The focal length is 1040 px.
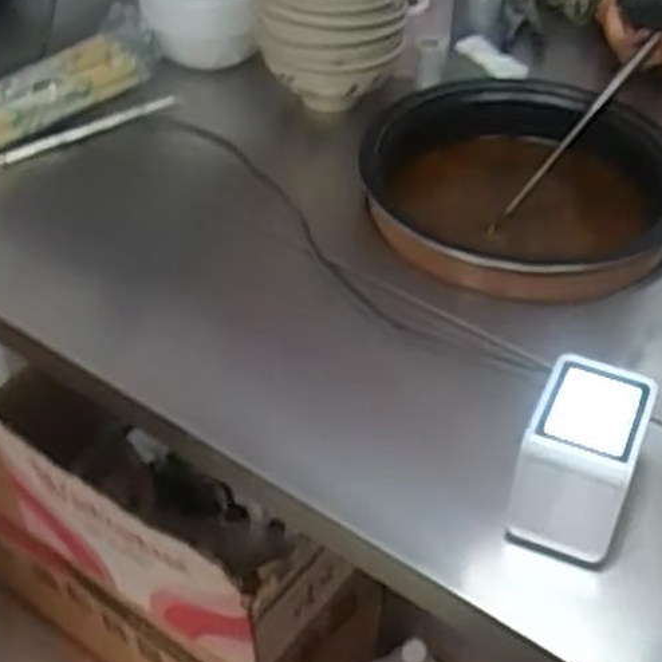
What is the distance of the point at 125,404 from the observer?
943 mm

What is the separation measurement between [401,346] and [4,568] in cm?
78.5

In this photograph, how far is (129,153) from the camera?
118.9 centimetres

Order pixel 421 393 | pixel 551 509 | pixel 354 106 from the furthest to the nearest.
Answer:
pixel 354 106
pixel 421 393
pixel 551 509

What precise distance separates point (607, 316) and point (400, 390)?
235 mm

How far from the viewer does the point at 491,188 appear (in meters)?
1.280

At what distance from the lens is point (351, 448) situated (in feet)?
3.108

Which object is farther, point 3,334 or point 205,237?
point 205,237

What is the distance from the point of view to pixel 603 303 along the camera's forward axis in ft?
3.440

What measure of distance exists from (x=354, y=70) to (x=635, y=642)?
0.706 meters

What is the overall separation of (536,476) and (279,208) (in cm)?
47.9

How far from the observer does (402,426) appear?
3.106ft

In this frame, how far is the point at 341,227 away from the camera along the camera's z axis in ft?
3.581

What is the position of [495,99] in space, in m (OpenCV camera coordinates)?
(0.198, -0.278, 1.230)

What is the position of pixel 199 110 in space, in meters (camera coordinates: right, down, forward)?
(-0.158, -0.266, 1.258)

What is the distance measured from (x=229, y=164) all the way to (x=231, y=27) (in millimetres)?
199

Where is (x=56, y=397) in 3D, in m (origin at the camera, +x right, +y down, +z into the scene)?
(-0.325, 0.078, 1.270)

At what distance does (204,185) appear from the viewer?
3.898 ft

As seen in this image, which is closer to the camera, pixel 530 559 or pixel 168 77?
pixel 530 559

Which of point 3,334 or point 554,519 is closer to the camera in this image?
point 554,519

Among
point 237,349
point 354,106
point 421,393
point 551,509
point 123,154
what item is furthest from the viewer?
point 354,106

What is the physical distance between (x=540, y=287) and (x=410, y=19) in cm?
45.4

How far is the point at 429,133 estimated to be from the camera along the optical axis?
1.282 meters
